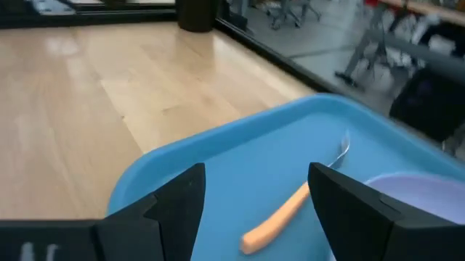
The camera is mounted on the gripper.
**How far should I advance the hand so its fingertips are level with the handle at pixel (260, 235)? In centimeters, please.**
Roughly 4.4 cm.

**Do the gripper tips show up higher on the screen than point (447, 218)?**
Yes.

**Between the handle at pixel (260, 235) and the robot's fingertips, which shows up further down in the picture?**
In the picture, the handle at pixel (260, 235) appears further down.

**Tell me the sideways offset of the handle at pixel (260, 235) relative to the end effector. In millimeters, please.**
That's 10 mm to the right.

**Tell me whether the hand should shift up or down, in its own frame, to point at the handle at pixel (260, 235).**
It's down.

